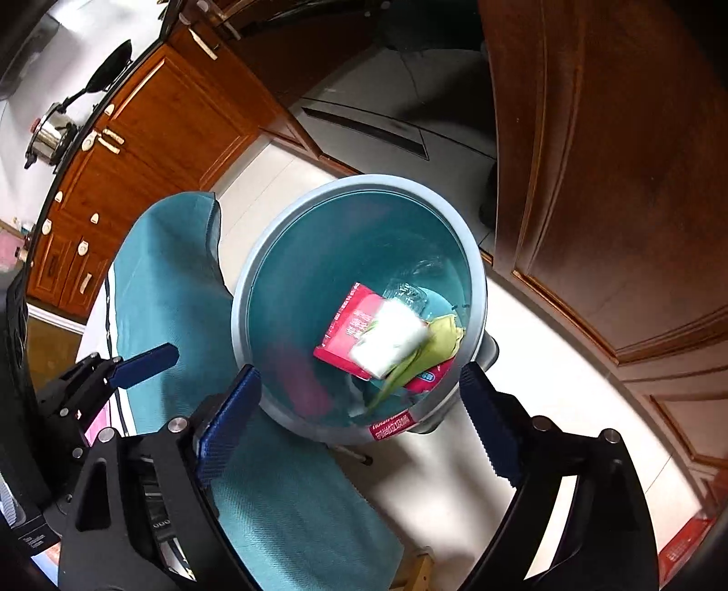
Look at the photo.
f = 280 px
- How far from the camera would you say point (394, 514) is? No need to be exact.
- 51 cm.
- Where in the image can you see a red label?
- (391, 425)
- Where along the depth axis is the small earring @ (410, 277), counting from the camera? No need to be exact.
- There isn't a small earring in this view.
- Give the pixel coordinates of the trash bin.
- (255, 291)
